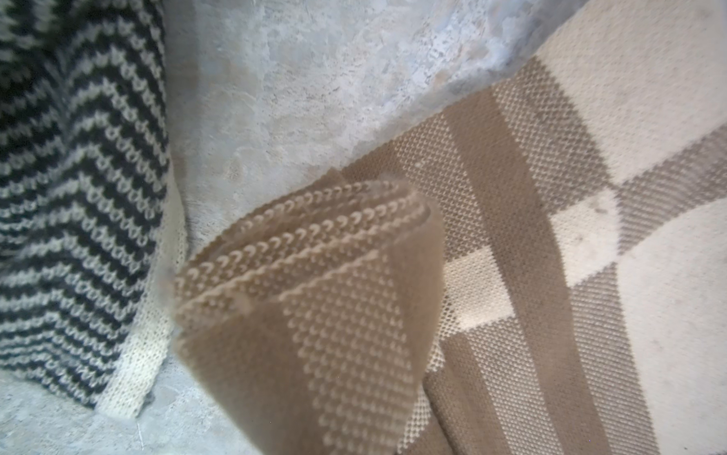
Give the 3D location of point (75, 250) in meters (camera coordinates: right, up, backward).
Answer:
(-0.096, -0.007, -0.085)

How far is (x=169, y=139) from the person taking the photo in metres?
0.111

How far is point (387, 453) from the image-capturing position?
6.2cm

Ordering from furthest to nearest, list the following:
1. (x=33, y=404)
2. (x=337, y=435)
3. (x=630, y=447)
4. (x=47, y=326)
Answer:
1. (x=630, y=447)
2. (x=33, y=404)
3. (x=47, y=326)
4. (x=337, y=435)

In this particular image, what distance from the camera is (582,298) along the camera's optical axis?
0.135 metres

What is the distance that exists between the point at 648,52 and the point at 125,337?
234mm

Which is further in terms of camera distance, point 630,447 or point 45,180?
point 630,447

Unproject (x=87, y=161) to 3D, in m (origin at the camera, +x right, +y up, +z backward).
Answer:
(-0.089, 0.020, -0.083)

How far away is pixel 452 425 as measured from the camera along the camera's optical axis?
0.464 ft

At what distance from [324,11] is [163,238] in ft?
0.343

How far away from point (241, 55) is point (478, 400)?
186mm

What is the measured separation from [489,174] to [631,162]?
5.7 cm

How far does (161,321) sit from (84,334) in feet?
0.081

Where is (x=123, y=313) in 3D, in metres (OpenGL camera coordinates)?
(-0.092, -0.031, -0.097)

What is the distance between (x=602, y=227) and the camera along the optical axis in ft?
0.421

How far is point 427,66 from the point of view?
11.7cm

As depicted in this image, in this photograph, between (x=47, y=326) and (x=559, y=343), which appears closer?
(x=47, y=326)

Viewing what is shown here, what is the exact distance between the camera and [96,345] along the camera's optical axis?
0.319 feet

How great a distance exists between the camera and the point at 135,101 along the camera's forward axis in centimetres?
8.7

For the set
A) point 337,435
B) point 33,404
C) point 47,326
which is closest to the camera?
point 337,435

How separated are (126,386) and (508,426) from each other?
184 millimetres

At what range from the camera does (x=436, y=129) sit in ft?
0.395
